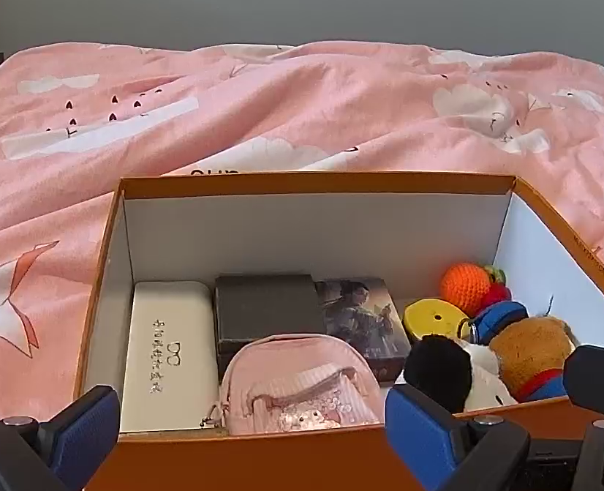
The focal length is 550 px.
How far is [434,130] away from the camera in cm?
58.3

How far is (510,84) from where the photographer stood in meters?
1.05

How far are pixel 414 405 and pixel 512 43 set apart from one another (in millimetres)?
2304

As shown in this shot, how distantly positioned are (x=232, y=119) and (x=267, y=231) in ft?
0.72

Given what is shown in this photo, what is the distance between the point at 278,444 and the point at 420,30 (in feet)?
6.86

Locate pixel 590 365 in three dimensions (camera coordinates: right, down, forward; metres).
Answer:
(0.086, 0.034, 0.142)

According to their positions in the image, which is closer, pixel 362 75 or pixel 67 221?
pixel 67 221

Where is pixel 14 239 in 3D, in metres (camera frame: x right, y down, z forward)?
(-0.229, -0.006, 0.395)

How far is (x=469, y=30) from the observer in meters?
2.02

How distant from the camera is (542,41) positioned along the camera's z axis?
6.793 feet

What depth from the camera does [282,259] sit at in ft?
1.29

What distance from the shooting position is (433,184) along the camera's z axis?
38.0cm

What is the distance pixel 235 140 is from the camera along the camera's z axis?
549 millimetres

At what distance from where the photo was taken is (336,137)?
56.8cm

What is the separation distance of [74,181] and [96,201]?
2.9 cm

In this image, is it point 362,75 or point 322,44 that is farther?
point 322,44

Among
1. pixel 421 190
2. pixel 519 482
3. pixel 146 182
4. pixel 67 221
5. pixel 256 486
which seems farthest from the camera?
pixel 67 221

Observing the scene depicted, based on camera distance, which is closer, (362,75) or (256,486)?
(256,486)

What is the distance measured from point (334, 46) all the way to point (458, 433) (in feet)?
3.48

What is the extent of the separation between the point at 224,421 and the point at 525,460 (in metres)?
0.20

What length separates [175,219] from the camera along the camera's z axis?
0.36m

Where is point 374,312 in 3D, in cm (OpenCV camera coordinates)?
(5.1, 4.7, 38.1)

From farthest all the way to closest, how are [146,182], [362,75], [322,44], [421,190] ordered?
[322,44] → [362,75] → [421,190] → [146,182]
